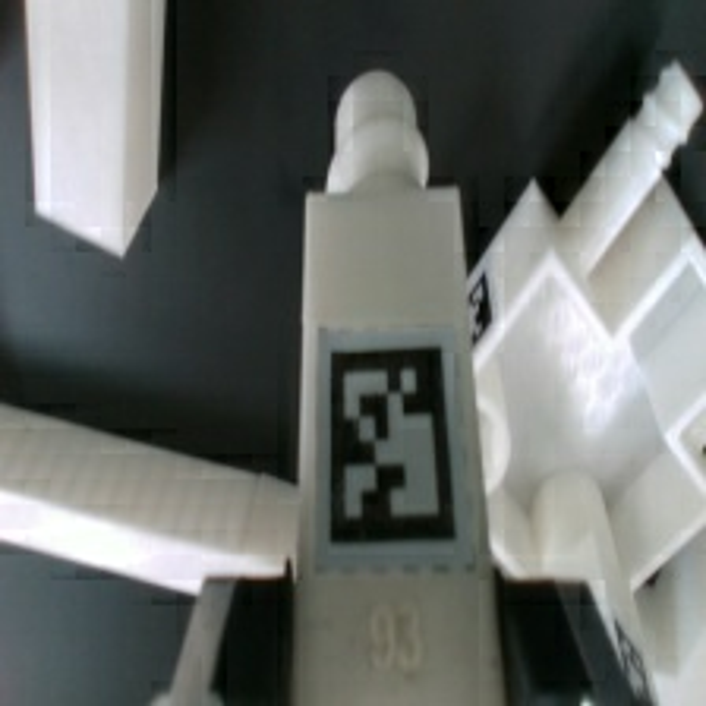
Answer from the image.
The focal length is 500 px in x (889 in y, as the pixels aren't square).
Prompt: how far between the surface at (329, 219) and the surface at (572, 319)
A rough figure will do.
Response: 15 cm.

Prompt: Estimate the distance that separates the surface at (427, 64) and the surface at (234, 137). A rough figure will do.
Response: 7 cm.

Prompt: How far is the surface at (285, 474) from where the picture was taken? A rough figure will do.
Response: 25 cm.

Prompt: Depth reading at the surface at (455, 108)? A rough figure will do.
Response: 18 cm.

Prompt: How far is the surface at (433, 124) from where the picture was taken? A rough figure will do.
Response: 18 cm.

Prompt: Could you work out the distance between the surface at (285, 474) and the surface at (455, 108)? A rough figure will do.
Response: 13 cm.

